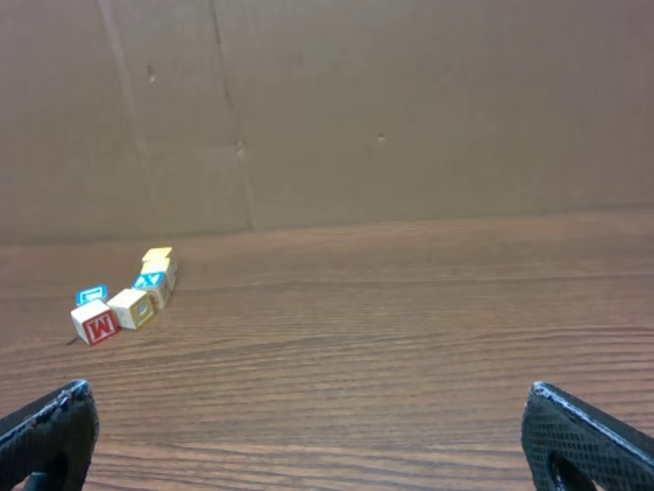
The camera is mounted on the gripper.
how far is it the spot at pixel (x=508, y=235) to the spot at pixel (x=418, y=343)
Measure in mm.
241 mm
How far is the spot at pixel (x=508, y=235) from me, looking through this camera in mm?
556 mm
Relative to the camera, is the spot at pixel (x=536, y=360) nearer than the spot at pixel (x=553, y=262)? Yes or no?
Yes
What's the camera depth reading for the spot at pixel (x=601, y=388) in mm?
327 mm
Can you tell how far the spot at pixel (x=237, y=154) is from the camera in mm?
603 mm
Say which is nearer to the lens: the spot at pixel (x=418, y=343) or the spot at pixel (x=606, y=246).
The spot at pixel (x=418, y=343)
Work out how far the spot at pixel (x=237, y=154) is from the spot at pixel (x=536, y=360). Measure in mm.
436 mm
